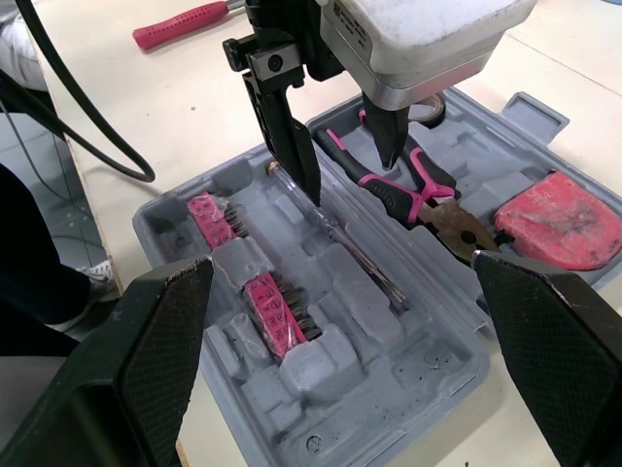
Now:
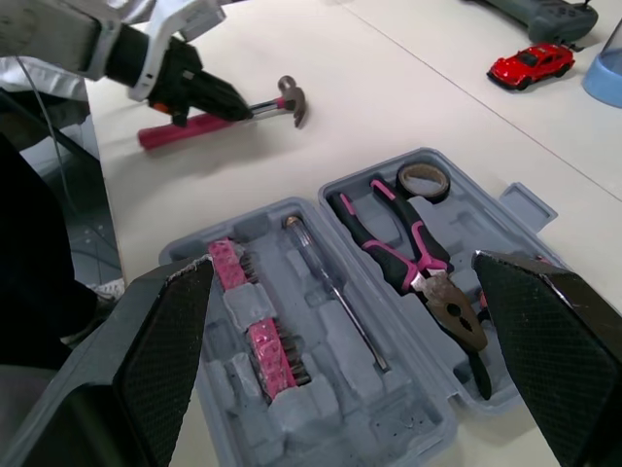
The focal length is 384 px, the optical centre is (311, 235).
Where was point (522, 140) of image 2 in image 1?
[517, 50]
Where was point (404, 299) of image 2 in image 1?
[413, 232]
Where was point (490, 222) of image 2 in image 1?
[494, 140]
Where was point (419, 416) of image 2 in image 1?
[444, 355]
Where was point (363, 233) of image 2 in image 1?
[358, 169]
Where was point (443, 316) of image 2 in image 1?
[458, 246]
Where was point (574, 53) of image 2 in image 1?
out of view
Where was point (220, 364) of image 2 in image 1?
[218, 329]
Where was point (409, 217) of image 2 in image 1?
[406, 145]
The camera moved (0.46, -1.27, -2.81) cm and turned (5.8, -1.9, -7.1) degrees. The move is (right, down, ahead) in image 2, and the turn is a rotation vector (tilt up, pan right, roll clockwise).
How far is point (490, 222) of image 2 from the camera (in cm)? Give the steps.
Match in image 1: (494, 140)
Lens distortion: small
Without the rotation = (494, 140) rotated by (-5.8, 1.9, 7.1) degrees = (515, 203)
Disparity in x = 515 - 490 = 25 px
Pixels from centre = 515 - 311 = 204 px
Depth = (focal length × move right - pixels from centre × move ahead) / disparity = (384 × 0.46 - 204 × (-2.81)) / 25 = (176.64 - (-573.24)) / 25 = 749.88 / 25 = 30.0 cm
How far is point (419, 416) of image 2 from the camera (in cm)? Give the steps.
Match in image 1: (444, 355)
Lens distortion: small
Without the rotation = (444, 355) rotated by (-5.8, 1.9, 7.1) degrees = (445, 418)
Disparity in x = 445 - 419 = 26 px
Pixels from centre = 445 - 311 = 134 px
Depth = (focal length × move right - pixels from centre × move ahead) / disparity = (384 × 0.46 - 134 × (-2.81)) / 26 = (176.64 - (-376.54)) / 26 = 553.18 / 26 = 21.3 cm
